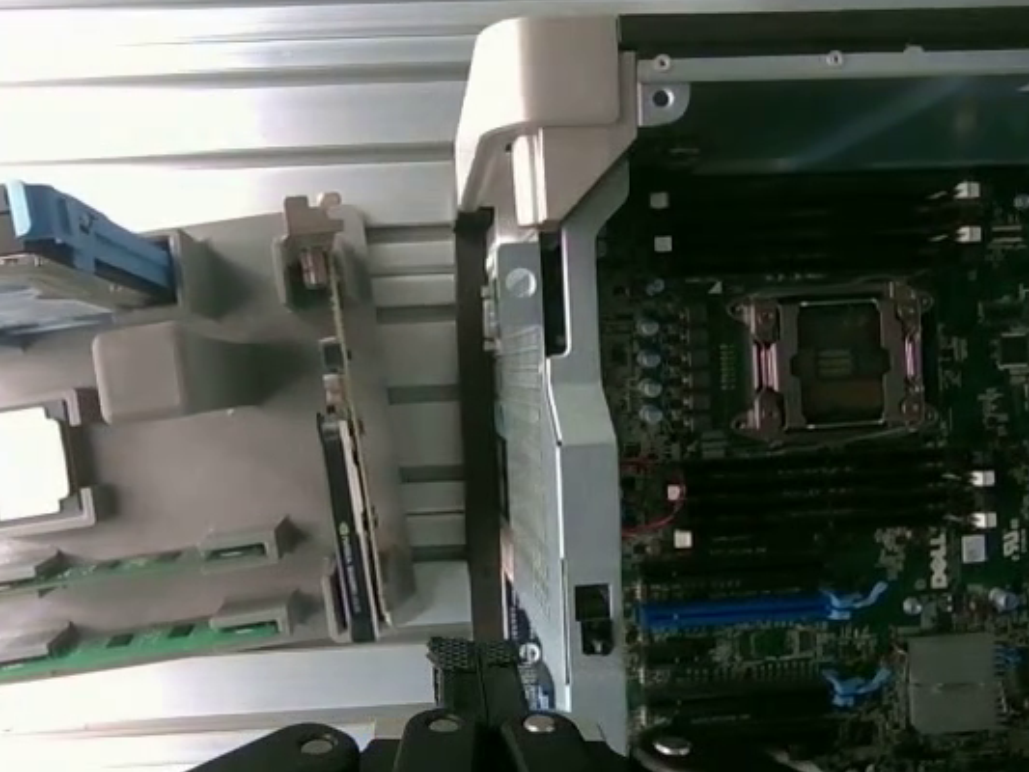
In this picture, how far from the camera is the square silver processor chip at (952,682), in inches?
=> Maybe 14.3 in.
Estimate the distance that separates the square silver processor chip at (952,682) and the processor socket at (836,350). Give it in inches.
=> I'd say 6.7 in.
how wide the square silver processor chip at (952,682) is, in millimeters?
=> 43 mm, roughly.
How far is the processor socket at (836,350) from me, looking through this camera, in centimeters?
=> Somewhere near 36.1 cm.
